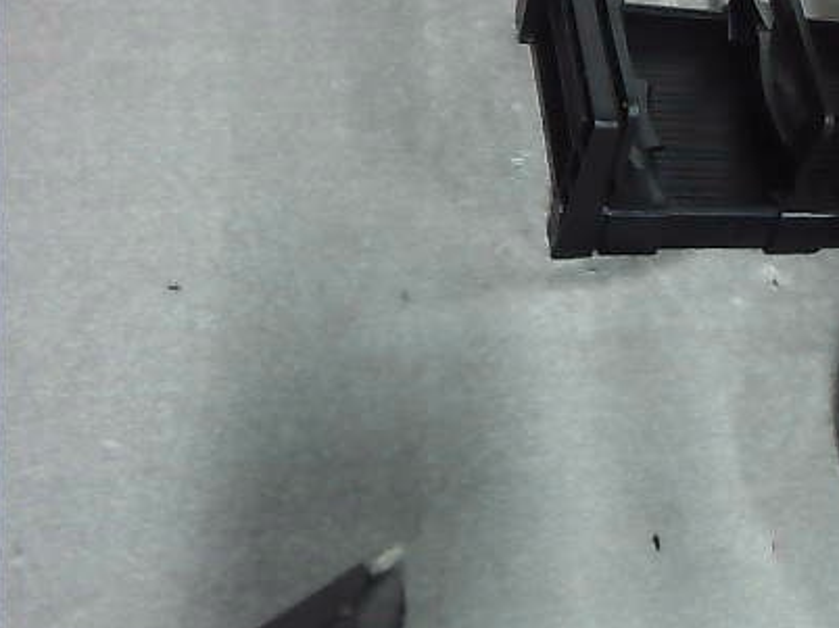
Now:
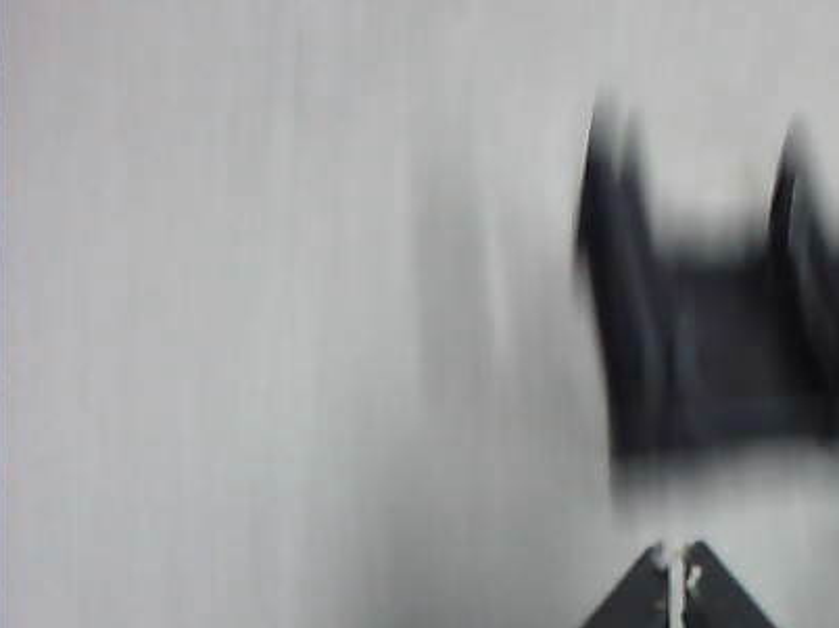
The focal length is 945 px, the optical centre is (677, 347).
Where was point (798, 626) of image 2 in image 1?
[731, 428]
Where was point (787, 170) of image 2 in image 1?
out of view
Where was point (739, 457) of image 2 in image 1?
[685, 260]
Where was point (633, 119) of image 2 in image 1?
out of view
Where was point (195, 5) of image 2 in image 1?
out of view
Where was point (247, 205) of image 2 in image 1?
out of view
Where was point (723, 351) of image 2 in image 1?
[675, 150]
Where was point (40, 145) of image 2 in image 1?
out of view
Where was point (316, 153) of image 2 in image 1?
out of view
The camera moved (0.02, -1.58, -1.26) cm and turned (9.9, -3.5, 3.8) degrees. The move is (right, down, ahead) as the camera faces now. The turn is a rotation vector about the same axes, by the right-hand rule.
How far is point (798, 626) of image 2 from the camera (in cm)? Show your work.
In image 1: (731, 428)
Lens distortion: small
Without the rotation = (731, 428) rotated by (-9.9, 3.5, -3.8) degrees = (803, 592)
Shift in y = 592 - 626 = -34 px
Pixels from centre = 592 - 347 = 245 px
Depth = (focal length * move down - pixels from centre * move ahead) / shift = (945 * (-1.58) - 245 * (-1.26)) / (-34) = (-1493.1 - (-308.7)) / (-34) = -1184.4 / (-34) = 34.8 cm
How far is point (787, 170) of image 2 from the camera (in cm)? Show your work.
In image 1: out of view, so can't triangulate
Depth by eye ~ 41.3 cm
